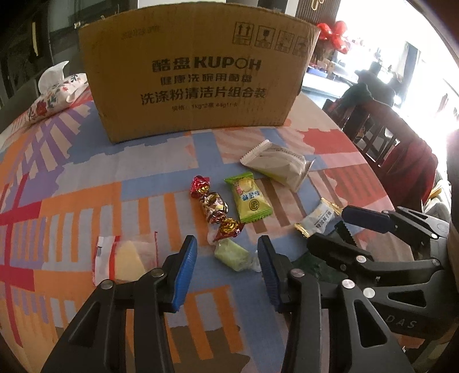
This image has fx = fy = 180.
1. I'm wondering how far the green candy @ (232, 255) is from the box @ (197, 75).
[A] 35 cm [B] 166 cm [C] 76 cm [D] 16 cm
D
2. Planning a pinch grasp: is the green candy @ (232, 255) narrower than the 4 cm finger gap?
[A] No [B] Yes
B
